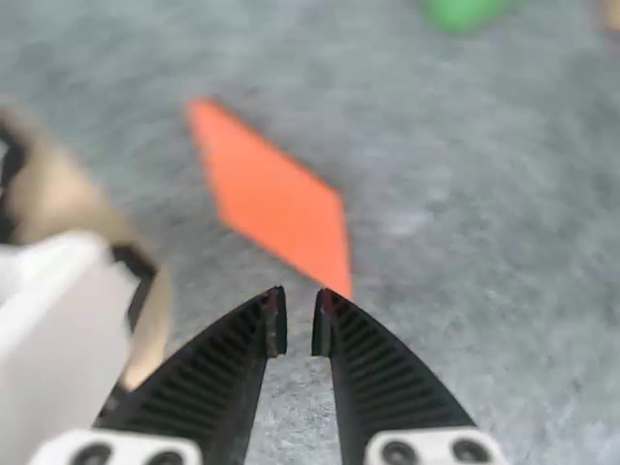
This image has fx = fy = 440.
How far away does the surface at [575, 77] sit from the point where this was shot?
The camera is 118 mm from the surface at [575, 77].
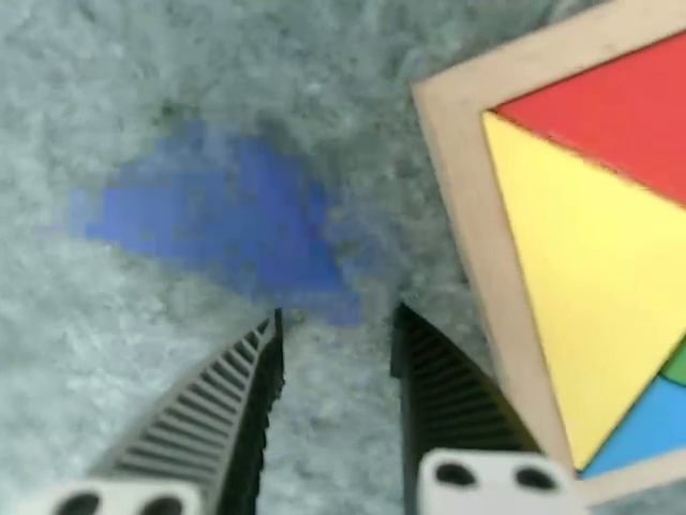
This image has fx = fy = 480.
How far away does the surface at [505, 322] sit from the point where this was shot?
The camera is 112 mm from the surface at [505, 322].
